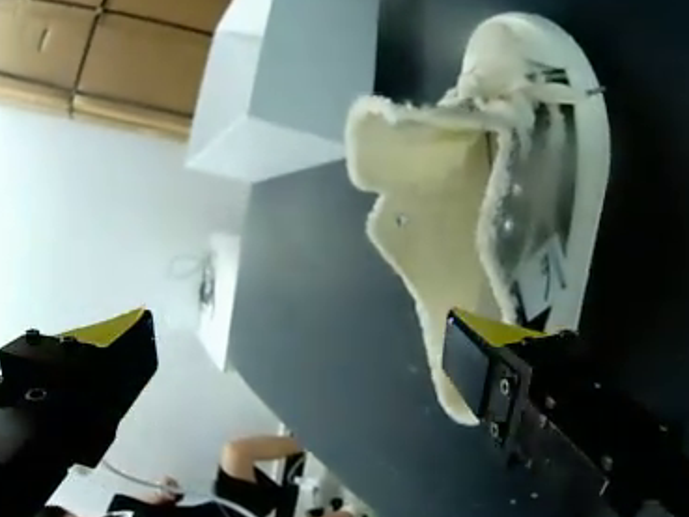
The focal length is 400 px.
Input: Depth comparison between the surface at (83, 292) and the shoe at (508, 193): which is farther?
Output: the surface at (83, 292)
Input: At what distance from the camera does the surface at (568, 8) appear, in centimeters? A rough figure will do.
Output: 21 cm
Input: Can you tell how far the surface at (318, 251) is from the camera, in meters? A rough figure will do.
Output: 0.50 m
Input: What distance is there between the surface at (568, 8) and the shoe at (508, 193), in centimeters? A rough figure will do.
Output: 18 cm
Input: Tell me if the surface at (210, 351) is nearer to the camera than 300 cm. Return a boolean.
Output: true
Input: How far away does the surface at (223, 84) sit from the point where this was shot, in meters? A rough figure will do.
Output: 0.67 m
